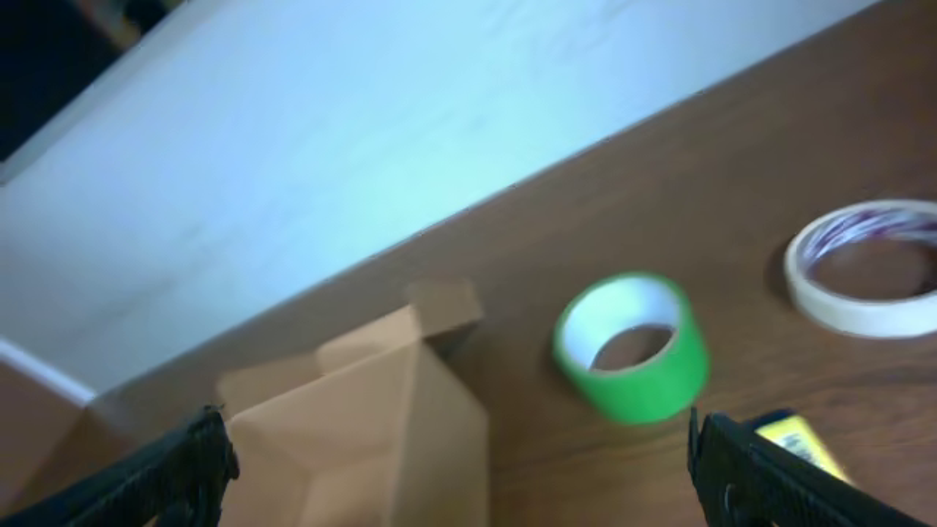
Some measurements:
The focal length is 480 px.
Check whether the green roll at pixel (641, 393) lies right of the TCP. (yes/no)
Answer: yes
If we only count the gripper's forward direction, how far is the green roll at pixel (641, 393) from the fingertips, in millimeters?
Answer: 157
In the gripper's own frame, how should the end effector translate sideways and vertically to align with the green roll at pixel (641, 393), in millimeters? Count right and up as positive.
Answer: 107, -120
